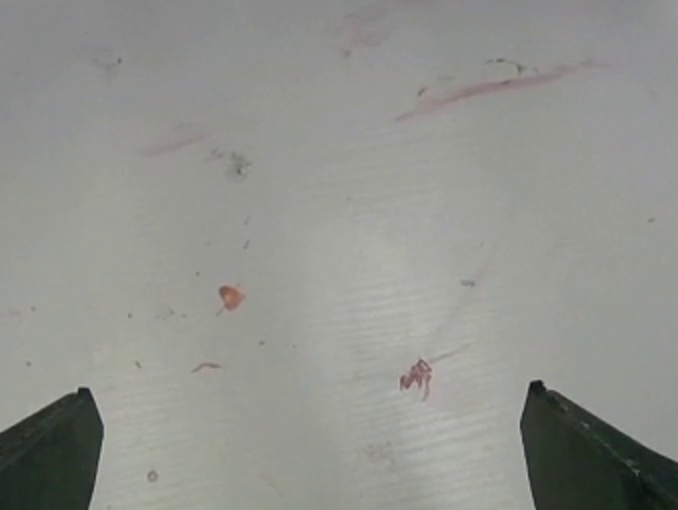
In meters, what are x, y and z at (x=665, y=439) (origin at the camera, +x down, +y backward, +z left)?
(0.073, -0.307, -0.130)

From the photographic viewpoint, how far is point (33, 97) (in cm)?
43.1

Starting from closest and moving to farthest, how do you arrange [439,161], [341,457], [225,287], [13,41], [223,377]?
[341,457] → [223,377] → [225,287] → [439,161] → [13,41]

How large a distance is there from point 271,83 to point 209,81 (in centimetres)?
3.4

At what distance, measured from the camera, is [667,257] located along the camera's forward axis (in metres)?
0.348

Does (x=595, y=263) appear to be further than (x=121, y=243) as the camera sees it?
No

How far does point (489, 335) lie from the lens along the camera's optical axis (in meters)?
0.337

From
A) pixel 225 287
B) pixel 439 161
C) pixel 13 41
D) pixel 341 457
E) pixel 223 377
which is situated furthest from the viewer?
pixel 13 41

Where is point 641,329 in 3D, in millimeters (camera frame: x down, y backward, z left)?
(32, -332, -129)

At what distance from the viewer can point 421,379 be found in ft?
1.081

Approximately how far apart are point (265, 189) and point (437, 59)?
116 millimetres

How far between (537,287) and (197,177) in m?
0.173

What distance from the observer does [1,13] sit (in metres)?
0.466

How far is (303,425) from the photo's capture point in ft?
1.063

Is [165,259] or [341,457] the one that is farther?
[165,259]

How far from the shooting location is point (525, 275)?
1.148ft

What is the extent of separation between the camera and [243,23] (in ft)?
1.455

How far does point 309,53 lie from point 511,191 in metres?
0.136

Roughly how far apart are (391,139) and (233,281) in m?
0.107

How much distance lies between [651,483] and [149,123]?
360mm

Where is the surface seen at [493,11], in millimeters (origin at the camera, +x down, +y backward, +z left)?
(-131, -432, -83)

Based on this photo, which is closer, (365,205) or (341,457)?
(341,457)

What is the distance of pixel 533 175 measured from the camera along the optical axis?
1.234 feet
